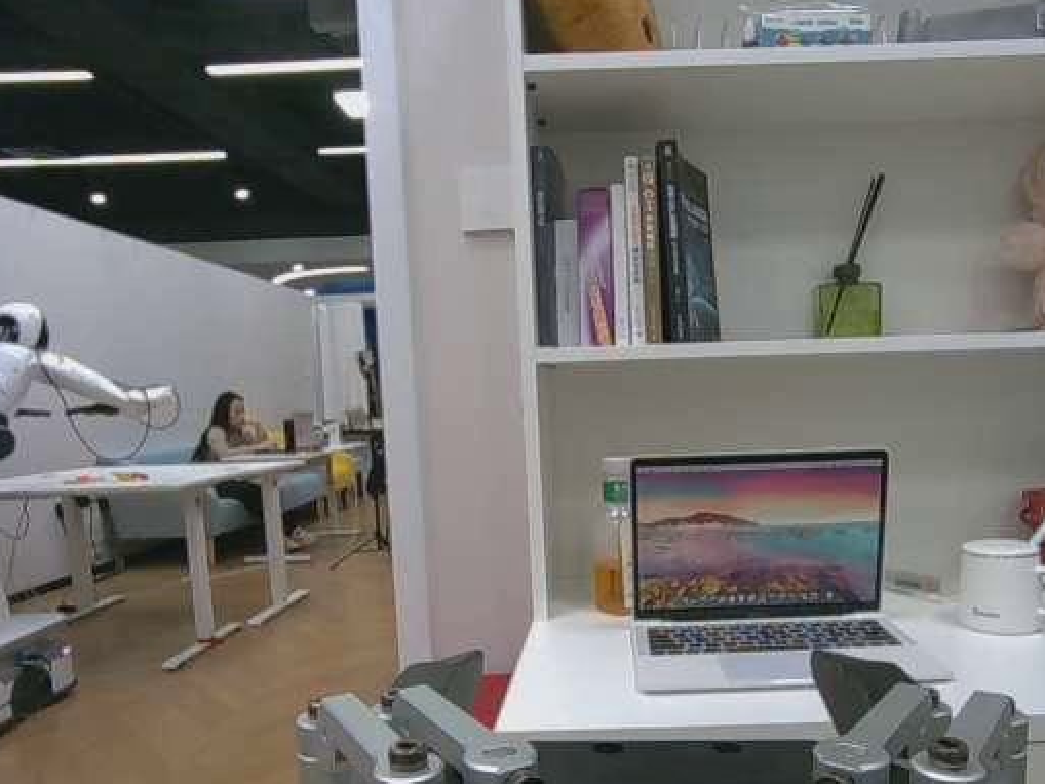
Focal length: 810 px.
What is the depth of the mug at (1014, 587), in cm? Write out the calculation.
Physical size: about 10.6 cm
Edges: (1012, 635), (1016, 541)
Apparent size = sqrt((1016 - 1012)^2 + (635 - 541)^2) = 94 px
Distance = focal length * physical size / apparent size = 810 * 10.6 / 94 = 91.3 cm
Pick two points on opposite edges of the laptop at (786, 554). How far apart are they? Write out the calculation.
Physical size: about 23.5 cm
Edges: (783, 455), (792, 686)
Apparent size = sqrt((792 - 783)^2 + (686 - 455)^2) = 231 px
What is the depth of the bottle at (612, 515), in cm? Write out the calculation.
Physical size: about 19.9 cm
Edges: (612, 458), (612, 612)
Apparent size = 612 - 458 = 154 px
Distance = focal length * physical size / apparent size = 810 * 19.9 / 154 = 104.7 cm
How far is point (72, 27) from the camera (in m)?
5.297
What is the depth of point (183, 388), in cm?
549.8
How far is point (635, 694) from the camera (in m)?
0.774
